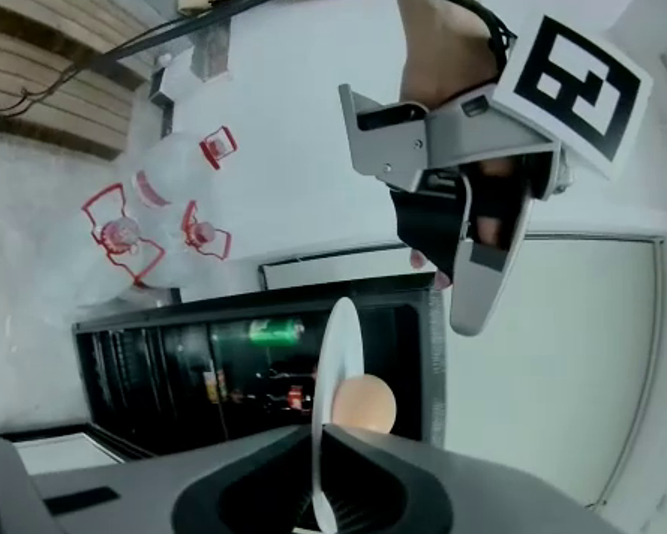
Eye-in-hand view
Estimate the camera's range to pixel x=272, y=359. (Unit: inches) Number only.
21.5
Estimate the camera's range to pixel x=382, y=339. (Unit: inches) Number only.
21.9
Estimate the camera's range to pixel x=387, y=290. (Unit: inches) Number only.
11.1
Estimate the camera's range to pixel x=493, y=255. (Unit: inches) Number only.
4.5
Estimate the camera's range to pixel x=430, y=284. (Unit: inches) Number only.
10.6
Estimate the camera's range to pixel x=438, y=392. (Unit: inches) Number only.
10.2
